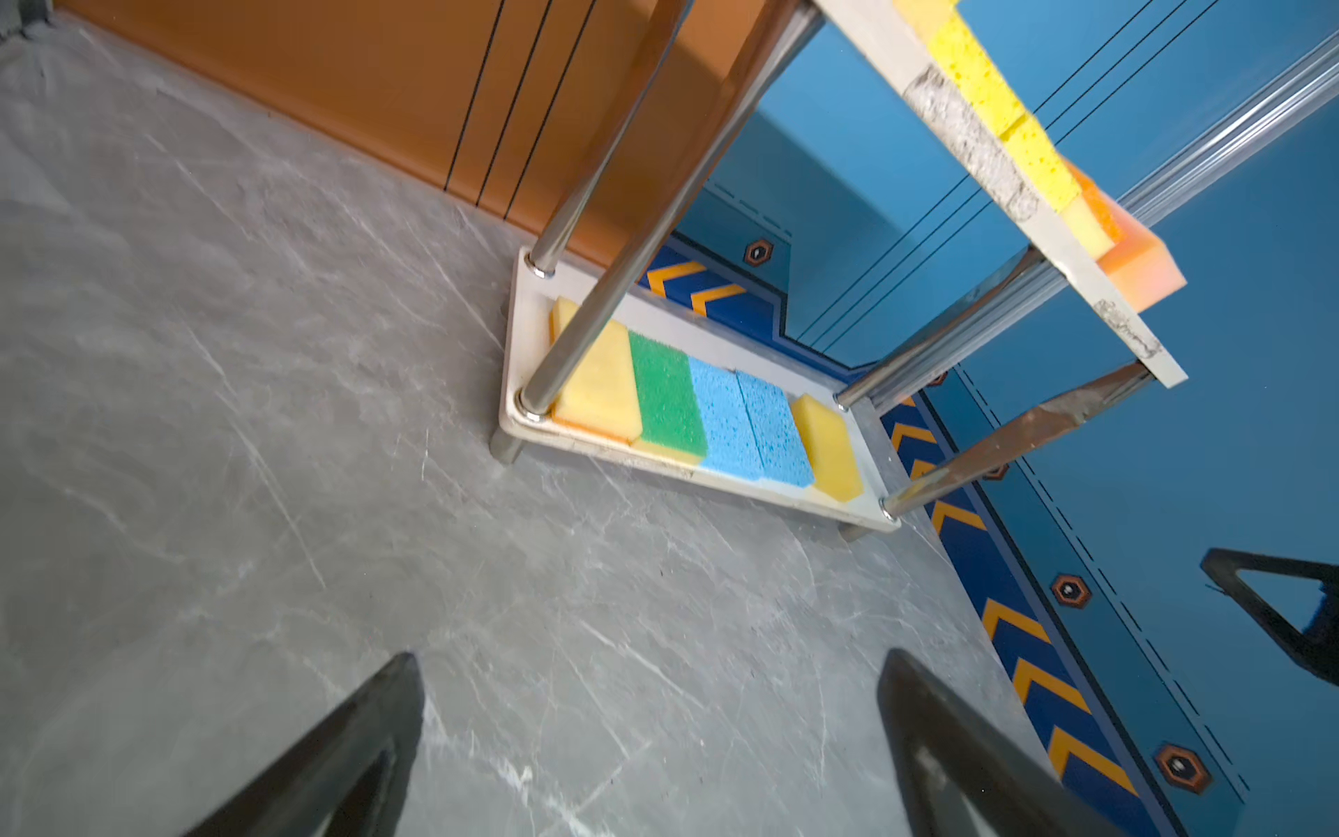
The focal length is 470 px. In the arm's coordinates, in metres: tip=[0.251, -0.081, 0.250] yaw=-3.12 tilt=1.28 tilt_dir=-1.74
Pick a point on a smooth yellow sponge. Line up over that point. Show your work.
Smooth yellow sponge: at (964, 62)
Where the gripper would land: (389, 811)
Error right in the image: about 0.091 m
Error up in the image: about 0.219 m
Image right, in the arm's axes = (cos(yaw), sin(yaw)) = (cos(-3.12), sin(-3.12)) = (-1.000, -0.022)
Image up, in the arm's axes = (-sin(yaw), cos(yaw)) = (0.022, -1.000)
Move = error right * image right + error up * image up = 0.091 * (-1.000, -0.022) + 0.219 * (0.022, -1.000) = (-0.086, -0.221) m
Goal = tip + move = (0.251, -0.081) + (-0.086, -0.221) = (0.165, -0.302) m
Length of the move = sqrt((-0.086)^2 + (-0.221)^2) = 0.237 m
Already lined up (within 0.02 m)? 0.237 >= 0.02, so no
